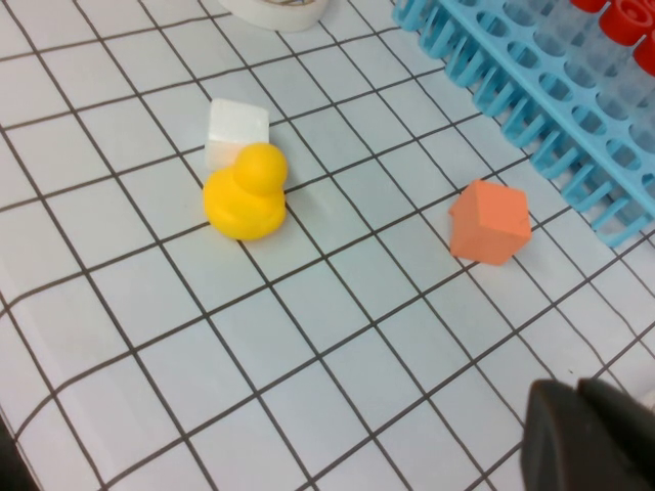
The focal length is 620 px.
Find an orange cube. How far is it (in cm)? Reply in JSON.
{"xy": [489, 222], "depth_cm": 36.1}
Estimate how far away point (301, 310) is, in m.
0.336
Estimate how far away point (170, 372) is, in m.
0.299
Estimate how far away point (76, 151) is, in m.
0.344
